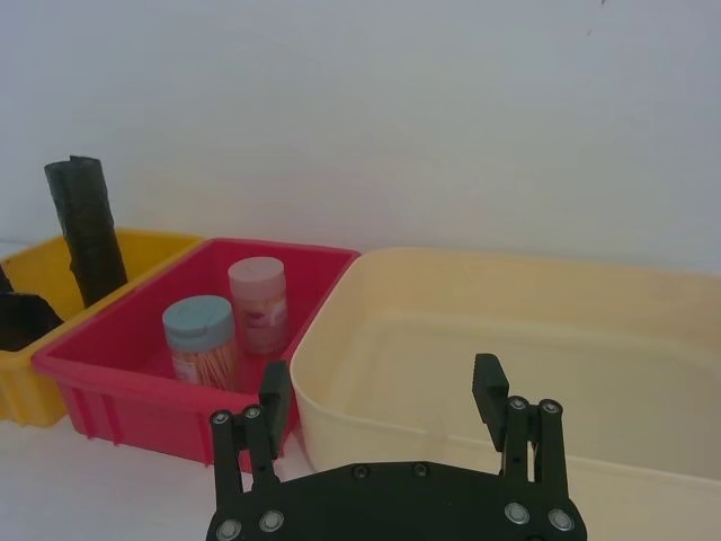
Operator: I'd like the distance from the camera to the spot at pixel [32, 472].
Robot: about 295 mm
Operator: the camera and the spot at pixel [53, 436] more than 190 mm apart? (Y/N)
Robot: Y
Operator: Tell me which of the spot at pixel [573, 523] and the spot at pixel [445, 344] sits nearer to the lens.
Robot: the spot at pixel [573, 523]
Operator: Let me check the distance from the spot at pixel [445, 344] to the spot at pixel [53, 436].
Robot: about 324 mm
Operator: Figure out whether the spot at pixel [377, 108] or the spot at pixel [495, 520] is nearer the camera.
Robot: the spot at pixel [495, 520]
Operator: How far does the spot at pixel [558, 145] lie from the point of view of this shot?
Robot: about 430 mm
